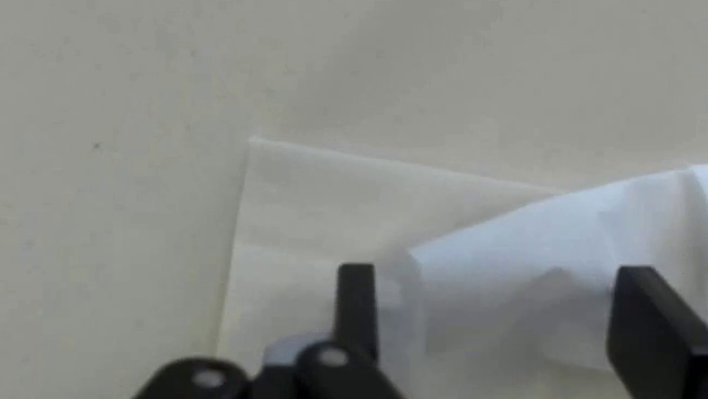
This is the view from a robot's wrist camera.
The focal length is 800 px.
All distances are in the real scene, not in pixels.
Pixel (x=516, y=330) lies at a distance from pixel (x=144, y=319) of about 8.3cm.
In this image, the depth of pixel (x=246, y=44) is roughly 16.9cm.
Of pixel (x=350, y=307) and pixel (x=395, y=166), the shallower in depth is pixel (x=350, y=307).
